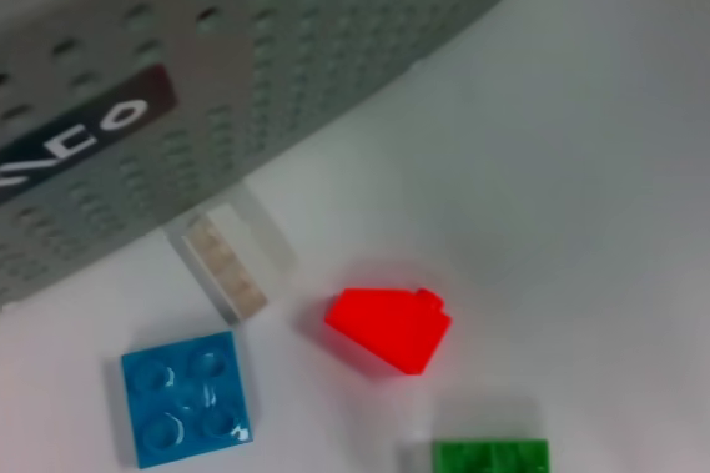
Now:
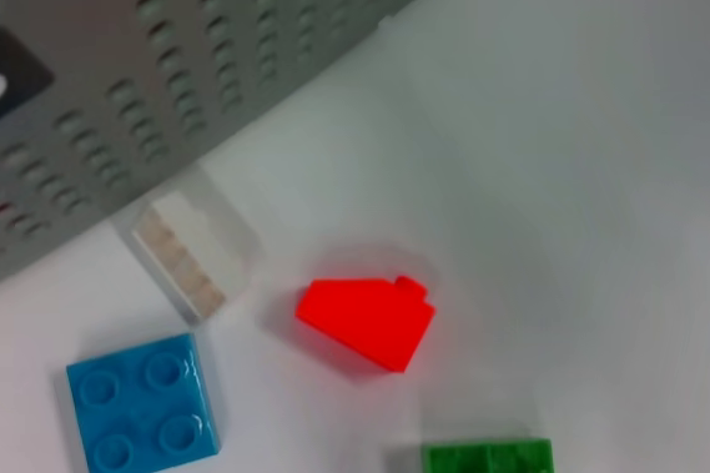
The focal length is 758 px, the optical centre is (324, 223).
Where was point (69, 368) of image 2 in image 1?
[123, 357]
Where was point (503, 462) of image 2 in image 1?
[505, 458]
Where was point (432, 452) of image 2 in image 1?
[443, 447]
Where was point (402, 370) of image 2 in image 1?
[419, 372]
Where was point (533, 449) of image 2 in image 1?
[531, 448]
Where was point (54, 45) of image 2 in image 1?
[188, 77]
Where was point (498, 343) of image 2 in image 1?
[504, 354]
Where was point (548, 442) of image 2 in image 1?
[545, 442]
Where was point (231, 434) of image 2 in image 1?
[263, 425]
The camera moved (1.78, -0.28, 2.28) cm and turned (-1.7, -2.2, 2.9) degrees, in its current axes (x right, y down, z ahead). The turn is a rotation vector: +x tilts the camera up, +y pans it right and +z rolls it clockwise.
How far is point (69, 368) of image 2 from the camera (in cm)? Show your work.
Match in image 1: (123, 357)
Lens distortion: small
Without the rotation = (123, 357) rotated by (1.7, 2.2, -2.9) degrees = (161, 342)
Disparity in x = 161 - 69 = 92 px
Pixels from centre = 161 - 324 = -163 px
Depth = (focal length × move right - pixels from centre × move ahead) / disparity = (758 × 1.78 - (-163) × 2.28) / 92 = (1349.24 - (-371.64)) / 92 = 1720.88 / 92 = 18.7 cm
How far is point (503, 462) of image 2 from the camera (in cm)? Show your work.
Match in image 1: (505, 458)
Lens distortion: small
Without the rotation = (505, 458) rotated by (1.7, 2.2, -2.9) degrees = (546, 426)
Disparity in x = 546 - 503 = 43 px
Pixels from centre = 546 - 324 = 222 px
Depth = (focal length × move right - pixels from centre × move ahead) / disparity = (758 × 1.78 - 222 × 2.28) / 43 = (1349.24 - 506.16) / 43 = 843.08 / 43 = 19.6 cm
